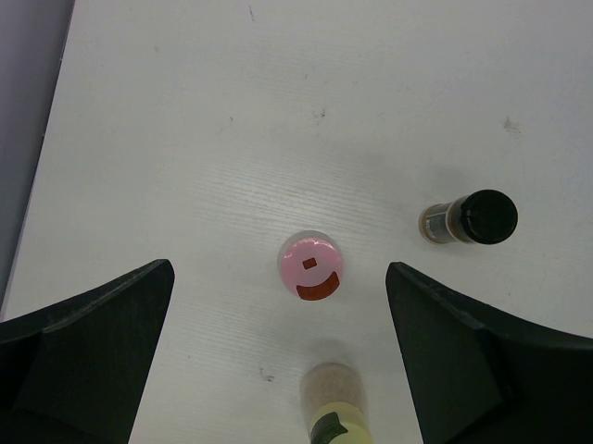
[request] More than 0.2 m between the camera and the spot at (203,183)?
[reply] Yes
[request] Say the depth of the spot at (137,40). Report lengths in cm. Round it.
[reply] 38 cm
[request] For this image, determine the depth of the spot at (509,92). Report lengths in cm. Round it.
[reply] 37 cm
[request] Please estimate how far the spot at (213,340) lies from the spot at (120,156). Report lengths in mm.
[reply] 215 mm
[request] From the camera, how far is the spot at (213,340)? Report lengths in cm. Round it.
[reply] 37 cm
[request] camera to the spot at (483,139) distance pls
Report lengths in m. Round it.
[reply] 0.37 m
